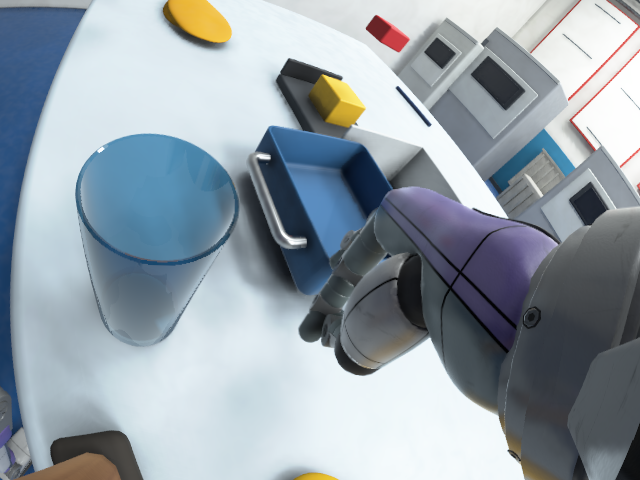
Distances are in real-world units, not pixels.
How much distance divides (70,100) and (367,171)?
0.348 m

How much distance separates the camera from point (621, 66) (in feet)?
7.687

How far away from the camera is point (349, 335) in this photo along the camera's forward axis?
0.107 meters

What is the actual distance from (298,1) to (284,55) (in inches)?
98.80

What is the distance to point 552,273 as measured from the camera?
0.154ft

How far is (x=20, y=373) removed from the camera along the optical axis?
12.1 cm

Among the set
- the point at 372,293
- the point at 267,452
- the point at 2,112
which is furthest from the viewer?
the point at 2,112

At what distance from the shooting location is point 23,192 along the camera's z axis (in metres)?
0.177

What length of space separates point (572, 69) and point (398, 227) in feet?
15.809

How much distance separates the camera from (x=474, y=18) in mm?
3057

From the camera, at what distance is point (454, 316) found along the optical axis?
0.211 feet

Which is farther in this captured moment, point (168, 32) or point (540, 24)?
point (540, 24)

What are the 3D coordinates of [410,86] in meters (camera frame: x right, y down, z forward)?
(1.063, -1.803, 3.361)

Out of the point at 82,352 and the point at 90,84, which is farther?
the point at 90,84

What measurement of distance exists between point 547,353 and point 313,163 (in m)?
0.344

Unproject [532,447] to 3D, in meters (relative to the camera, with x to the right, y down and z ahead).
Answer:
(0.034, 0.033, 0.036)

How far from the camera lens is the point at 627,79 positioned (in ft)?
7.443

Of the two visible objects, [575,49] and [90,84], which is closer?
[90,84]

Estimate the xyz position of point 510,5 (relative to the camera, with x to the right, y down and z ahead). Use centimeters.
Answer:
(255.7, -314.7, 293.4)

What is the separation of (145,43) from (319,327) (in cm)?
47.4

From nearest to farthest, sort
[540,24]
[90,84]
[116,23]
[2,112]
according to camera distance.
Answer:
[90,84] < [116,23] < [2,112] < [540,24]

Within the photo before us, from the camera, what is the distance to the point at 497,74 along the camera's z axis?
2624mm

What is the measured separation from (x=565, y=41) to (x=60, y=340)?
516.1 cm
